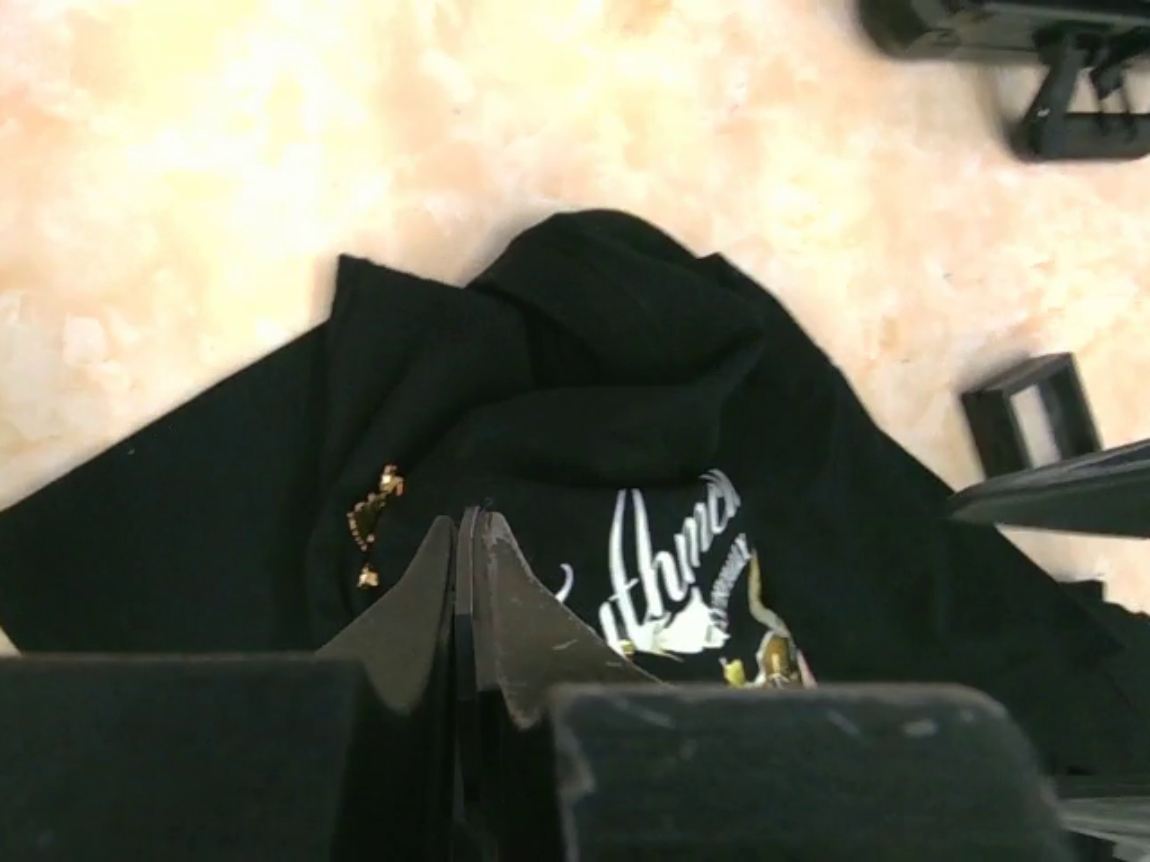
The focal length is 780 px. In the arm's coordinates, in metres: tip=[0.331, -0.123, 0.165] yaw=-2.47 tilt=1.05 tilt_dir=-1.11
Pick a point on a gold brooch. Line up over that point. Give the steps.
Gold brooch: at (365, 512)
Going straight down, the gripper lands at: (341, 537)
Error right in the image: about 0.008 m
Error up in the image: about 0.008 m
Image right, in the arm's axes = (cos(yaw), sin(yaw)) = (cos(-2.47), sin(-2.47)) = (-0.783, -0.622)
Image up, in the arm's axes = (-sin(yaw), cos(yaw)) = (0.622, -0.783)
Move = error right * image right + error up * image up = 0.008 * (-0.783, -0.622) + 0.008 * (0.622, -0.783) = (-0.001, -0.011) m
Target = tip + move = (0.331, -0.123) + (-0.001, -0.011) = (0.330, -0.134) m
Length of the move = sqrt((-0.001)^2 + (-0.011)^2) = 0.011 m
Lined up before the move (within 0.02 m)? 0.011 < 0.02, so yes
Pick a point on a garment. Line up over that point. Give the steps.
Garment: at (602, 395)
Going straight down, the gripper lands at: (341, 537)
Error right in the image: about 0.083 m
Error up in the image: about 0.049 m
Image right, in the arm's axes = (cos(yaw), sin(yaw)) = (cos(-2.47), sin(-2.47)) = (-0.783, -0.622)
Image up, in the arm's axes = (-sin(yaw), cos(yaw)) = (0.622, -0.783)
Move = error right * image right + error up * image up = 0.083 * (-0.783, -0.622) + 0.049 * (0.622, -0.783) = (-0.035, -0.090) m
Target = tip + move = (0.331, -0.123) + (-0.035, -0.090) = (0.296, -0.213) m
Length of the move = sqrt((-0.035)^2 + (-0.090)^2) = 0.097 m
Lined up before the move (within 0.02 m)? 0.097 >= 0.02, so no
